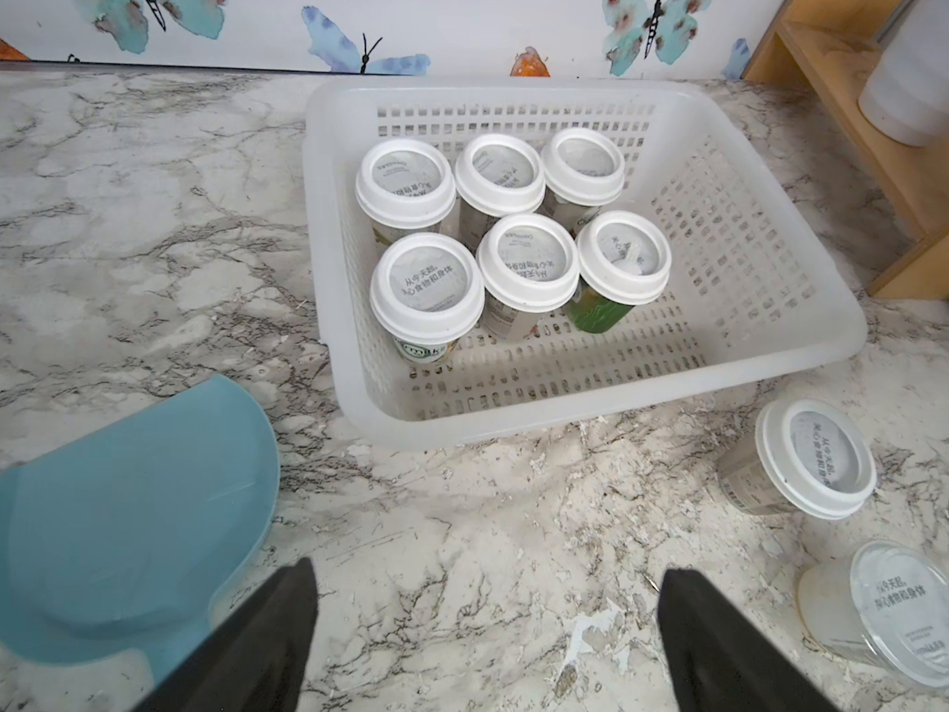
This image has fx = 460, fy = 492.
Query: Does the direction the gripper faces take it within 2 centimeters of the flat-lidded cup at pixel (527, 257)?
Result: No.
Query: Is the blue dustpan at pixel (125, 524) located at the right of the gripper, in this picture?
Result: No.
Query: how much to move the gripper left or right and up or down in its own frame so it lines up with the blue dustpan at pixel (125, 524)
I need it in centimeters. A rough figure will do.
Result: Left 21 centimeters / down 12 centimeters.
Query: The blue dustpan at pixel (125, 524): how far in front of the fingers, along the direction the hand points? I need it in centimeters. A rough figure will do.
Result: About 13 centimeters.
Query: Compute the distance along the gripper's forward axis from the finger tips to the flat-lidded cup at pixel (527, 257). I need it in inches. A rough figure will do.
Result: About 9 inches.
